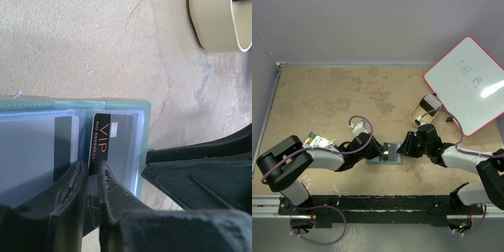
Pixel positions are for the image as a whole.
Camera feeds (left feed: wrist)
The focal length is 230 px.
(1) How long would a straight line from the spot at [242, 92] to the spot at [88, 218] be? Answer in centimeters. Roughly is fine. Just the number.
Solution: 38
(2) The spot at [131, 116] vs the black card marked VIP at [102, 137]: how much deeper into the scene is the first? Answer in centimeters. Roughly is fine. Just the number.
Solution: 4
(3) nearer the camera? the spot at [250, 109] or the grey card at [30, 152]
Solution: grey card at [30, 152]
(4) How far is the black card marked VIP at [102, 137] from the grey card at [30, 152]? Answer in centimeters. Roughly is fine. Just the number.
Solution: 5
(5) Are the camera and the spot at [9, 126] separated by more than 8.5 cm? (yes/no)
Solution: Yes.
(6) Looking at this photo, what's the depth of the spot at [174, 105]? Answer in centimeters. Roughly is fine. Just the number.
Solution: 25
(7) Find the depth of the spot at [242, 92]. Answer in centimeters. Roughly is fine. Just the number.
Solution: 43
(8) Depth estimate for the spot at [88, 218], please. Answer in centimeters. Roughly is fine. Just the number.
Solution: 16
